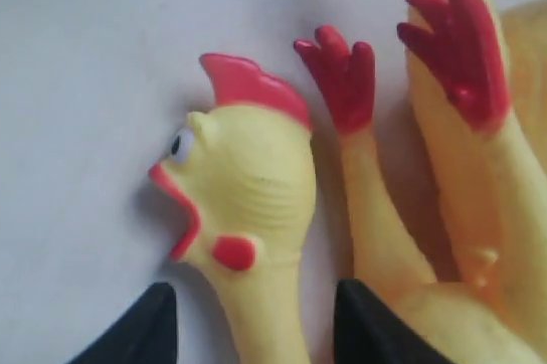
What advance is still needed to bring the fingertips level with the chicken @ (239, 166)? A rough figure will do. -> 0.05 m
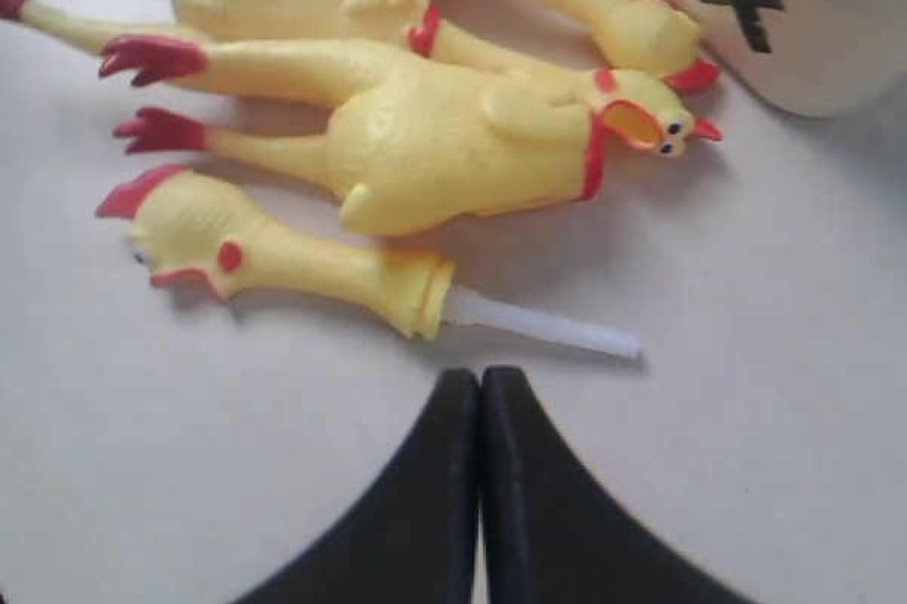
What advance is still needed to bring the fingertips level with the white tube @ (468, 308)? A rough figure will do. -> 0.22 m
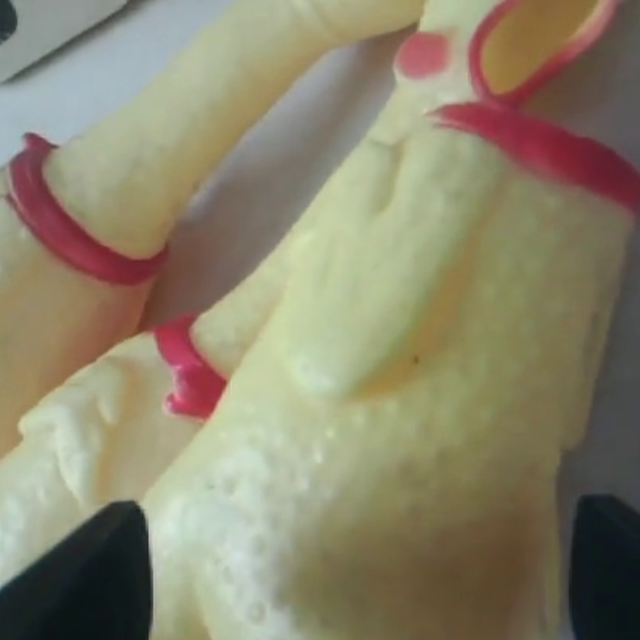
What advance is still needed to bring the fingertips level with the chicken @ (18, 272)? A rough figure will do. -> 0.11 m
